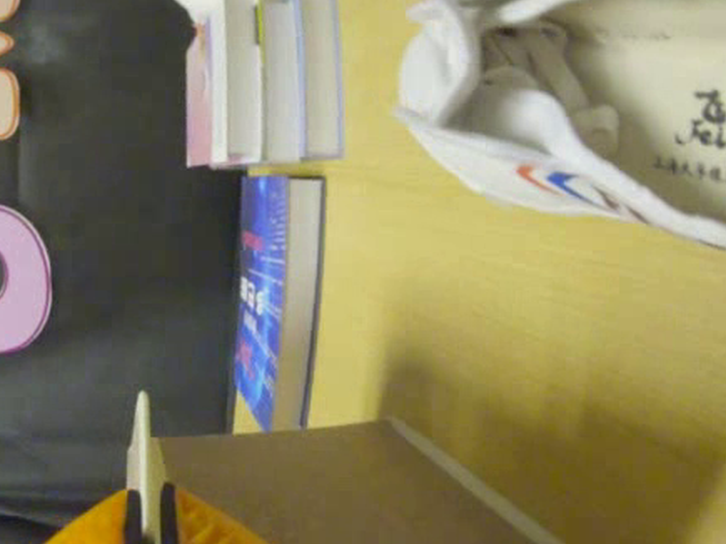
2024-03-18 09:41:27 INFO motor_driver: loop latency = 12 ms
**How distant is the worktop located at <573, 364> from the blue book located at <276, 307>?**
About 32.6 cm apart.

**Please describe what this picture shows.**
The picture shows a light wooden surface bearing several books, a white shoe with printed lettering inside, and a flat brown object near an orange gripper finger, with a black area along one side.

**Tell me how far into the scene the blue book located at <276, 307> sits, measured from the camera.**
49.8 cm, roughly.

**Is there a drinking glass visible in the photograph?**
No, there is no drinking glass visible in the photograph.

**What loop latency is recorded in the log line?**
The recorded loop latency is 12 ms.

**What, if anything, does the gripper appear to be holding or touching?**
Apparently a flat brown object

